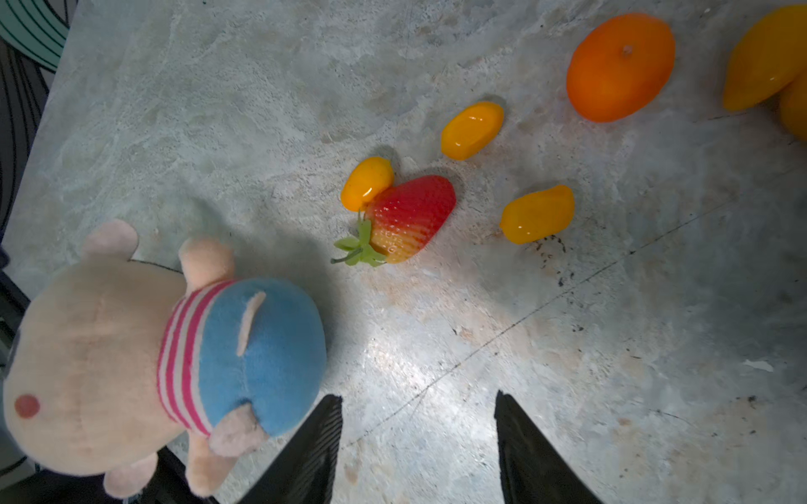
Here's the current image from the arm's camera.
Seen from the hand camera, aiming at the strawberry calls for a shift up.
